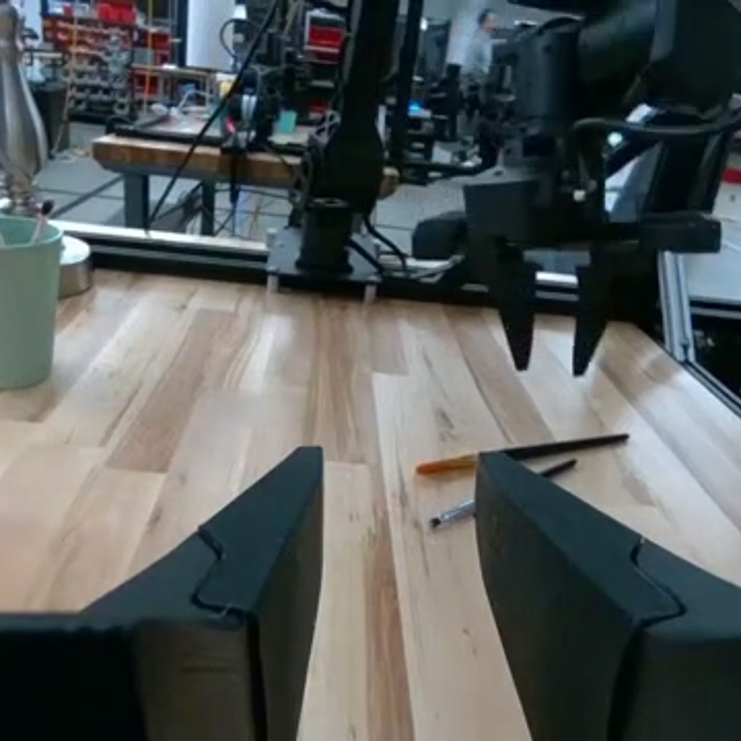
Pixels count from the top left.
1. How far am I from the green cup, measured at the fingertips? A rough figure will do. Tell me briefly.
Around 411 millimeters, I'd say.
